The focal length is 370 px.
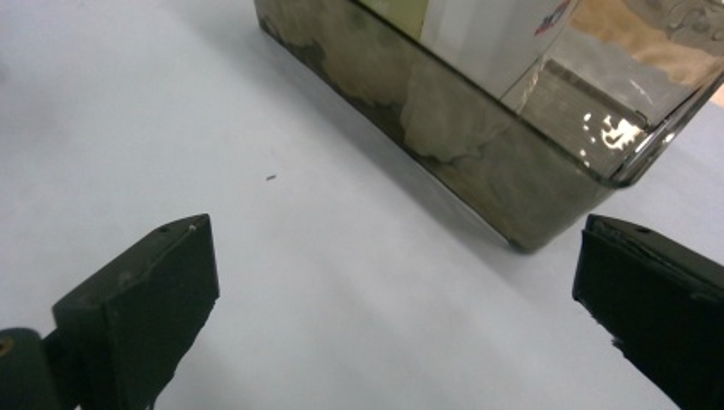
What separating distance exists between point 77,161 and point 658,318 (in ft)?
0.910

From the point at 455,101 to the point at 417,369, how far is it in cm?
12.6

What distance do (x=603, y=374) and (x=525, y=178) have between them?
0.104 metres

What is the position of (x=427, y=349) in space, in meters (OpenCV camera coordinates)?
(0.032, 0.070, 0.180)

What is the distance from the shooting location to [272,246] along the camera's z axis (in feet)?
0.660

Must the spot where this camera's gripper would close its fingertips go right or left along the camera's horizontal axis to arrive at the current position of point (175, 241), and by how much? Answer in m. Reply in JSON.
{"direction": "left", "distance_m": 0.045}

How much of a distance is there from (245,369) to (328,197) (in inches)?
3.90

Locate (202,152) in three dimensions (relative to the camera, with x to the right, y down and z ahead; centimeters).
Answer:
(-9.8, -3.2, 22.8)

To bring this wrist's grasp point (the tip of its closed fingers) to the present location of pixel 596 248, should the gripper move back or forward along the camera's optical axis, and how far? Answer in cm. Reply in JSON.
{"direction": "back", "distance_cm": 3.3}

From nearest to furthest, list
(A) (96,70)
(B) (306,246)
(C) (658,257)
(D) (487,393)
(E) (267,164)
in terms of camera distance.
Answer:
(C) (658,257), (D) (487,393), (B) (306,246), (E) (267,164), (A) (96,70)

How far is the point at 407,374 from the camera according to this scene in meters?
0.174

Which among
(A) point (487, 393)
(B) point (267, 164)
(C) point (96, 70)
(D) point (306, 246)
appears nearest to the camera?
(A) point (487, 393)

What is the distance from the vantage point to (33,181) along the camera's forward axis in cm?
21.5

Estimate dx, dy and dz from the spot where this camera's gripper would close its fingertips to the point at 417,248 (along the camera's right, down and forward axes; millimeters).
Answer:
(22, 18, 92)

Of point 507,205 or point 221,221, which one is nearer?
point 507,205

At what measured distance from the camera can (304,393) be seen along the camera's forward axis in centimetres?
16.8

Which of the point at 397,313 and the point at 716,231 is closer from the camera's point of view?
the point at 397,313

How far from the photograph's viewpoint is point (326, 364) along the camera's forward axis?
175mm

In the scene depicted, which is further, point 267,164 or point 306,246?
point 267,164

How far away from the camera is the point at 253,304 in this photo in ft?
0.610

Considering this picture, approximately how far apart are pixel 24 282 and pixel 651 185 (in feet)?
1.172

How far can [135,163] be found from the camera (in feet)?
0.733

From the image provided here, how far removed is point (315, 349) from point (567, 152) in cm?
13.9

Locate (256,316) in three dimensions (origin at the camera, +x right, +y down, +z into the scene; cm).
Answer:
(-5.2, 5.6, 18.3)

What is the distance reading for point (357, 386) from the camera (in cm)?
17.1

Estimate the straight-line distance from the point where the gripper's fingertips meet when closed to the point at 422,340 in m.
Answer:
0.094

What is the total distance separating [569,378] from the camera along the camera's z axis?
0.176m
